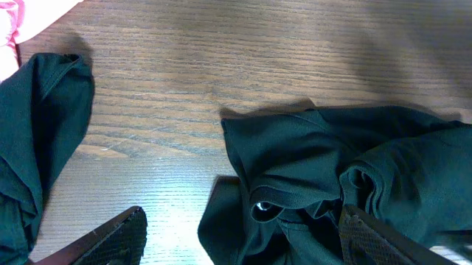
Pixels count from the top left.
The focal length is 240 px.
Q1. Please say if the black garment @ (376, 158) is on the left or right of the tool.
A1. Right.

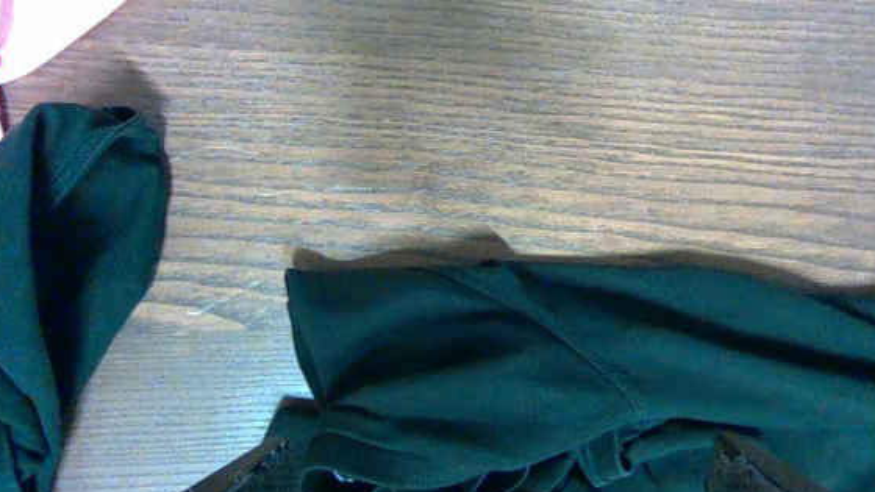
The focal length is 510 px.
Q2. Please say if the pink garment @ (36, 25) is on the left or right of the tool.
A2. Left.

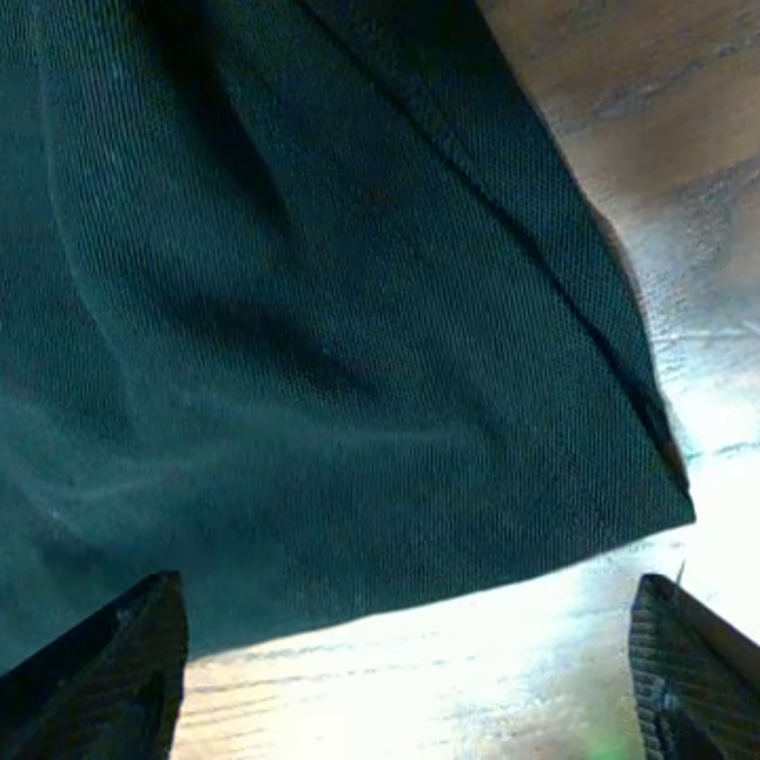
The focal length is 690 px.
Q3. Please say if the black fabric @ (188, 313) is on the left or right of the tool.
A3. Left.

